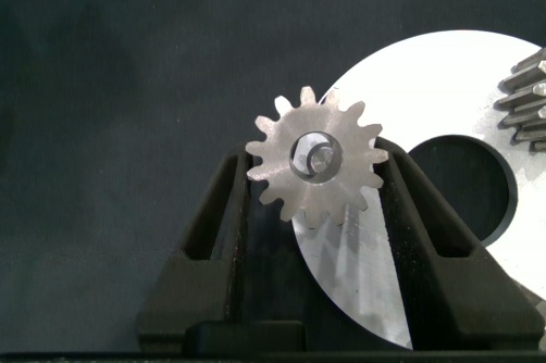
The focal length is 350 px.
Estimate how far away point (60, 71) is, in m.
0.183
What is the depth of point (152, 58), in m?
0.174
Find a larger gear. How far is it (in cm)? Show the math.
Pixel: (319, 154)
Endpoints: (301, 209), (334, 92)
Apparent span = √((334 − 301)² + (209 − 92)²) = 122 px
Actual span ≈ 3.5 cm
Depth = focal length × actual span ÷ apparent span = 350 × 3.5 ÷ 122 = 10.0 cm
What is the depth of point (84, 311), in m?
0.185
